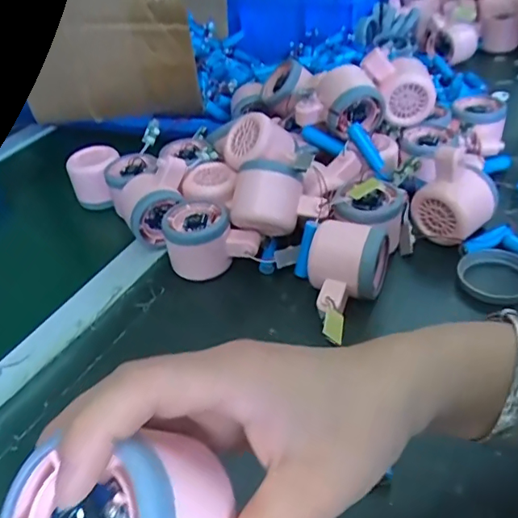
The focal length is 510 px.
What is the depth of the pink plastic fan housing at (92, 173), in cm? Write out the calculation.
Endpoints: (93, 145), (93, 210)
True size ≈ 7.2 cm
Size in the image = 210 - 145 = 65 px
Distance from the camera = focal length · true size / size in the image = 510 · 7.2 / 65 = 56.5 cm
